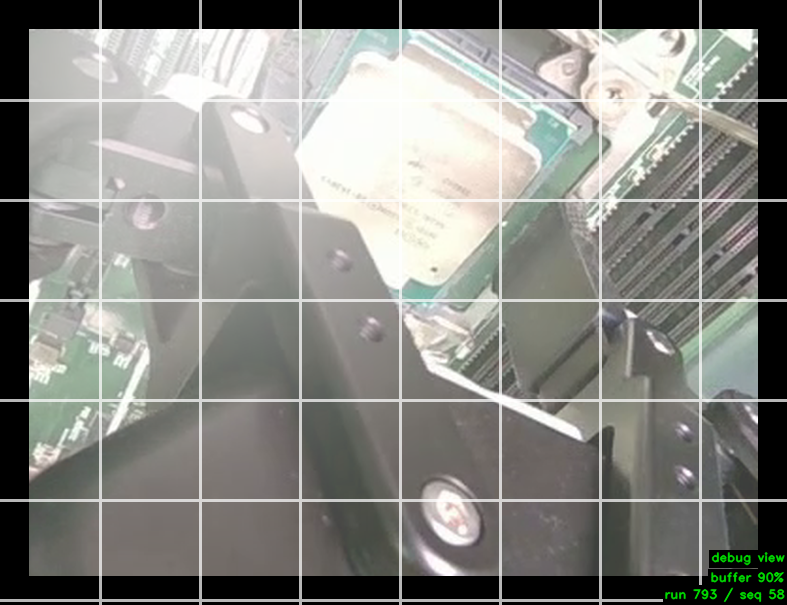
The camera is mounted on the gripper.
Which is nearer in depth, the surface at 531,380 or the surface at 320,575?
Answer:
It looks like the surface at 320,575 is nearer.
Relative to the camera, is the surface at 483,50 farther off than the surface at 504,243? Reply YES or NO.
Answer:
NO
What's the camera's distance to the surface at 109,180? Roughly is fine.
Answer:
Depth: 100 mm.
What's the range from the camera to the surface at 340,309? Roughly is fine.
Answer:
That's 83 mm.
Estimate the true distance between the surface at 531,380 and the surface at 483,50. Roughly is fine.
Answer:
Close to 60 mm.
